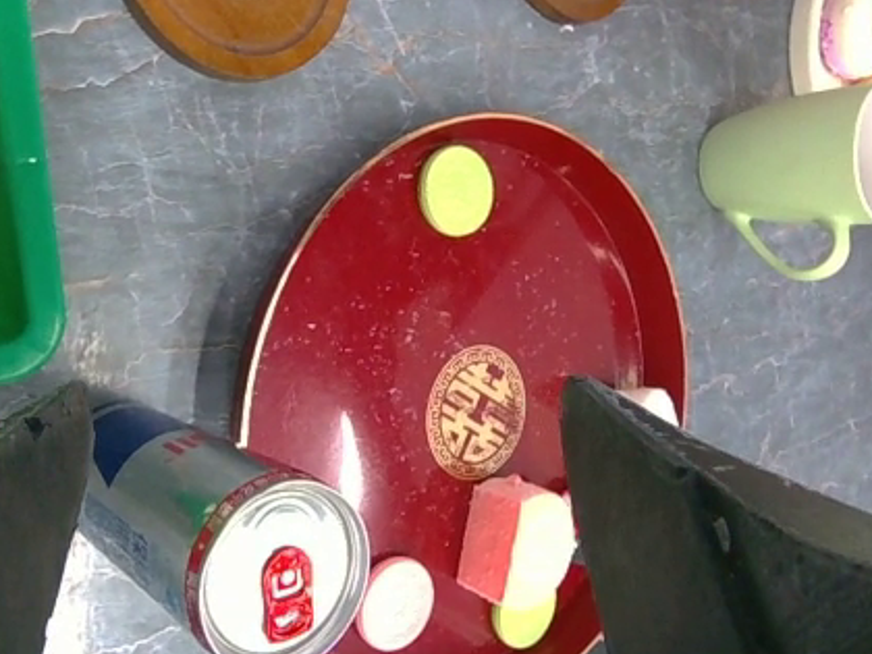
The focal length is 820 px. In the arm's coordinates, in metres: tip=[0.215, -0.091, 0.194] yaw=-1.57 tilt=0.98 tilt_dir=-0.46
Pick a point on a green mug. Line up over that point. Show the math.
Green mug: pixel (831, 156)
Going straight down, the gripper lands at: (51, 337)
Error right in the image ≈ 0.406 m
Error up in the image ≈ 0.089 m
Image right, in the arm's axes = (cos(yaw), sin(yaw)) = (cos(-1.57), sin(-1.57)) = (0.001, -1.000)
Image up, in the arm's axes = (-sin(yaw), cos(yaw)) = (1.000, 0.001)
Move = error right * image right + error up * image up = 0.406 * (0.001, -1.000) + 0.089 * (1.000, 0.001) = (0.089, -0.406) m
Target = tip + move = (0.215, -0.091) + (0.089, -0.406) = (0.304, -0.497) m
Distance to move = sqrt(0.089^2 + (-0.406)^2) = 0.416 m
Lined up already (within 0.02 m)? 0.416 >= 0.02, so no
